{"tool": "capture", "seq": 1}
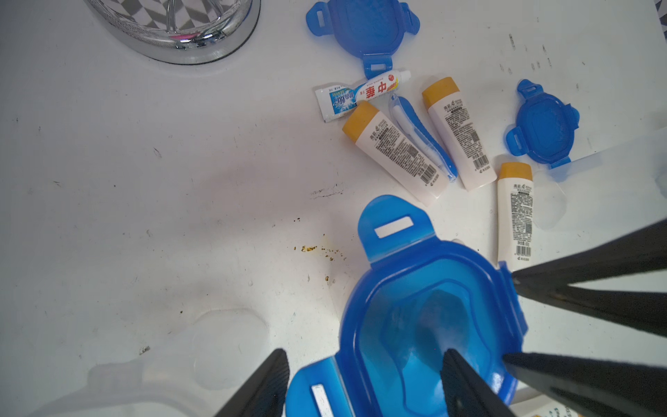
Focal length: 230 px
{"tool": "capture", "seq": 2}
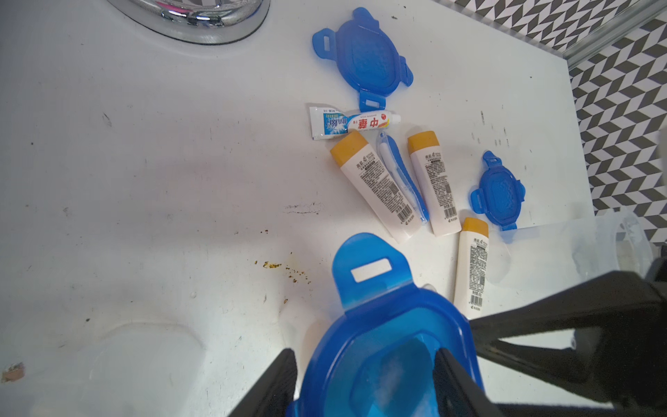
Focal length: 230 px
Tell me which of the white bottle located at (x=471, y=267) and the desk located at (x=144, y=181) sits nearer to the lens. The desk, I think.
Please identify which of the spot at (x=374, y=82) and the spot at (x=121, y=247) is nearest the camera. The spot at (x=121, y=247) sits closer.
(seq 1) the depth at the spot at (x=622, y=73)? Looks like 34.9cm.
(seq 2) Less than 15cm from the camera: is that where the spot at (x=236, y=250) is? Nope.
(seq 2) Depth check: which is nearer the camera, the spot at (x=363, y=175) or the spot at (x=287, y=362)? the spot at (x=287, y=362)
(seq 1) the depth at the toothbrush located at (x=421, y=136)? Estimated at 25.7cm.
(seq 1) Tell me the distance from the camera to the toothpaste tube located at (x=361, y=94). Looks like 24.3cm.
